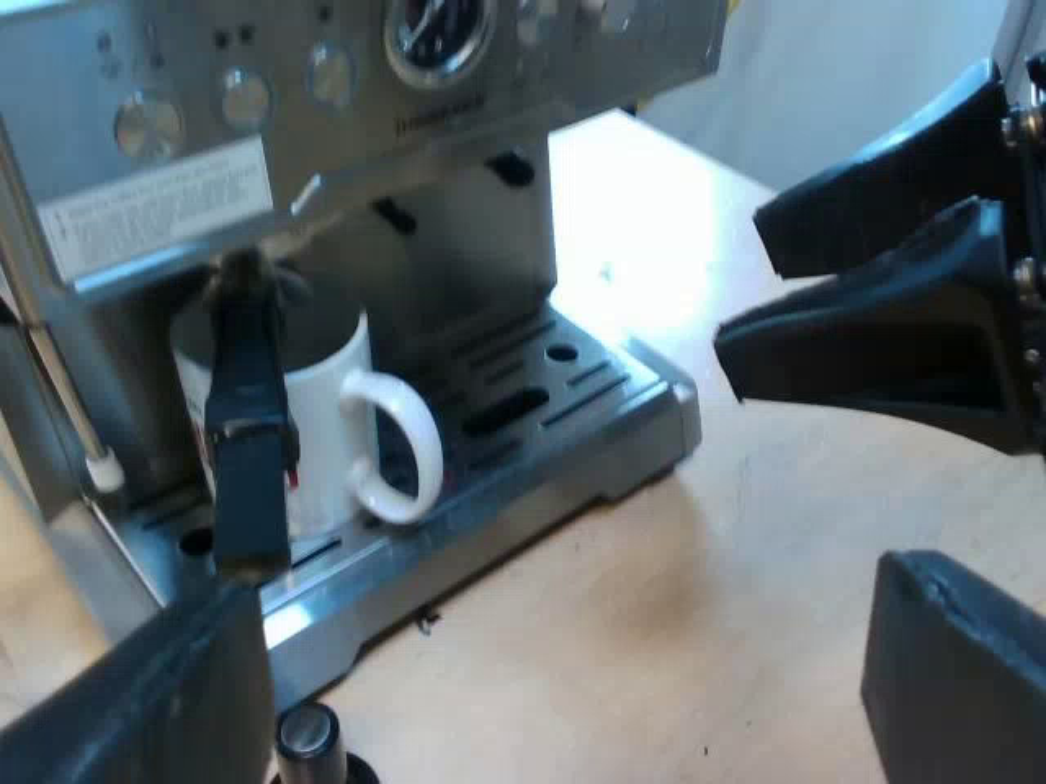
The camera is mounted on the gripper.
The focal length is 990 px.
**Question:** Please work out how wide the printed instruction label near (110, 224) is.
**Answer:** 0.023 meters

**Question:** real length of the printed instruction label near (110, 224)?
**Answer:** 0.068 meters

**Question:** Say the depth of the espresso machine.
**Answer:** 0.334 meters

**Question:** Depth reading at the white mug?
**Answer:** 0.410 meters

